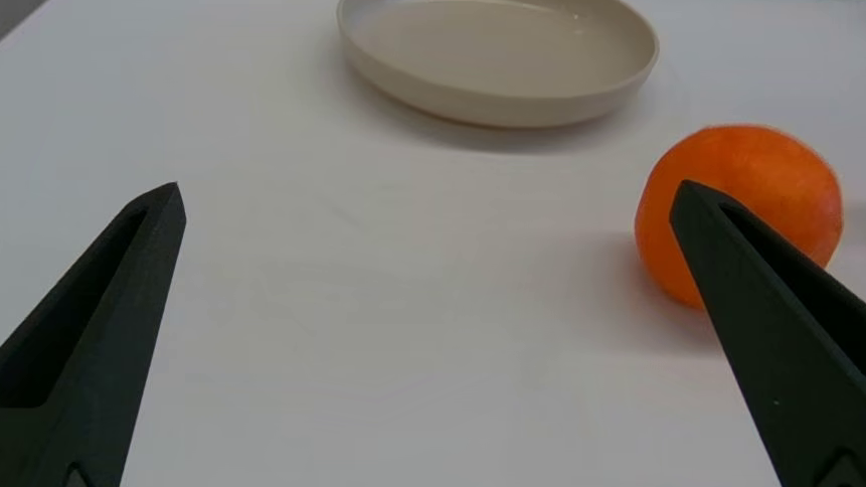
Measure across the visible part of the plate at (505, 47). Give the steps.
Actual size ≈ 20.4 cm
Edge pixels: (339, 25), (652, 65)
Apparent size = sqrt((652 - 339)^2 + (65 - 25)^2) = 316 px
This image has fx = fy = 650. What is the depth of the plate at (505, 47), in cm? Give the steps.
Depth = focal length * actual size / apparent size = 650 * 20.4 / 316 = 42.0 cm
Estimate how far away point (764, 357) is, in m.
0.093
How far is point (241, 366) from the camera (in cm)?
25.3
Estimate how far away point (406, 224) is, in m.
0.320
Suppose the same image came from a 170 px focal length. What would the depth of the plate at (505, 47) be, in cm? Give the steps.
Depth = focal length * actual size / apparent size = 170 * 20.4 / 316 = 11.0 cm
